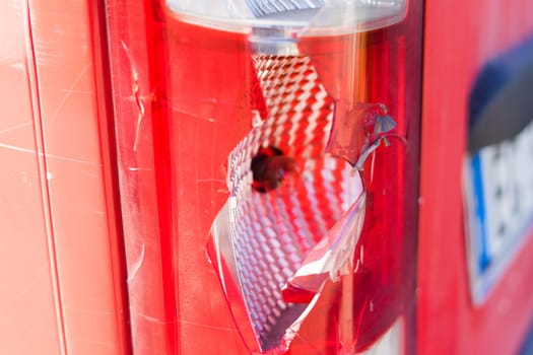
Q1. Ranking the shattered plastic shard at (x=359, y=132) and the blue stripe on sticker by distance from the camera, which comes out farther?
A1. the blue stripe on sticker

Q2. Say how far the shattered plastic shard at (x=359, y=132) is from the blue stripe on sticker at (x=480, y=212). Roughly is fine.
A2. 26 centimeters

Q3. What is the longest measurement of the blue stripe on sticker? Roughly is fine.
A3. 10 centimeters

